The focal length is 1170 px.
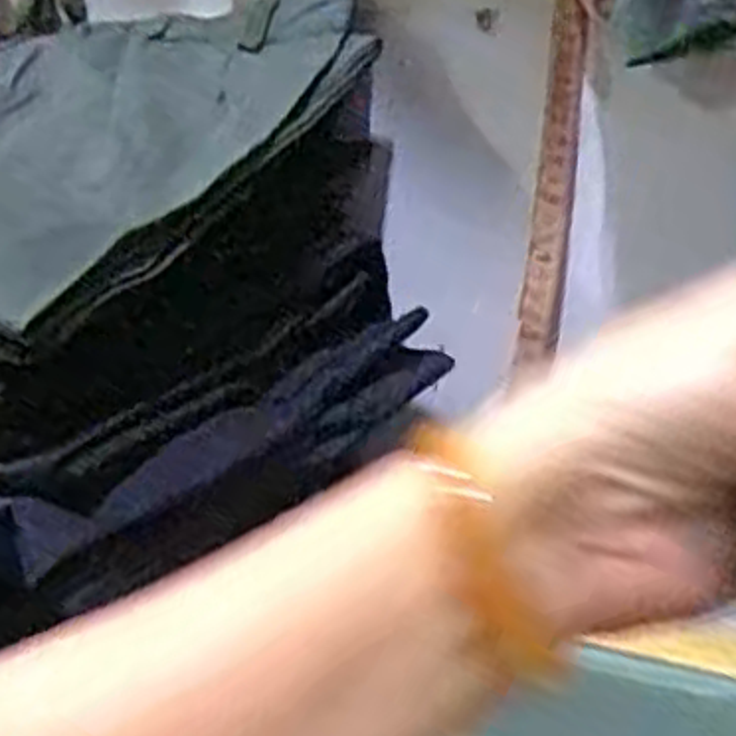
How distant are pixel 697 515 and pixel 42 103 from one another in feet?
1.424

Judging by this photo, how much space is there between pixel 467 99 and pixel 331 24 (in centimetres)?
8.2

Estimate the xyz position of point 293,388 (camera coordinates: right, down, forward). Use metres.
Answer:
(-0.036, 0.010, 0.579)

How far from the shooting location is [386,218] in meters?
0.655

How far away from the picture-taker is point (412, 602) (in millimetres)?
241

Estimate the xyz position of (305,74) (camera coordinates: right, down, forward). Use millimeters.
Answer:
(-31, -147, 585)

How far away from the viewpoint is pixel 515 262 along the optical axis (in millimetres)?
622

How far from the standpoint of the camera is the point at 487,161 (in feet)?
2.045

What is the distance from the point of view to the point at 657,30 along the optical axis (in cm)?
46.6

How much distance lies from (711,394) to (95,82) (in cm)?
42.8

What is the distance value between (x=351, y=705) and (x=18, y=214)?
33.4 centimetres

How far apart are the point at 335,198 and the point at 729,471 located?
0.382 m

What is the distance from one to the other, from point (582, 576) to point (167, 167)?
13.29 inches

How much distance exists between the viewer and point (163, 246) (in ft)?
1.586

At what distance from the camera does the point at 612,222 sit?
58.0 centimetres

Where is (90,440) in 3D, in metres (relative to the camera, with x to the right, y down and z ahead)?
(-0.113, 0.029, 0.479)

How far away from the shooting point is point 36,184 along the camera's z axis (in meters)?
0.521

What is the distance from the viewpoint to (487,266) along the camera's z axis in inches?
24.80
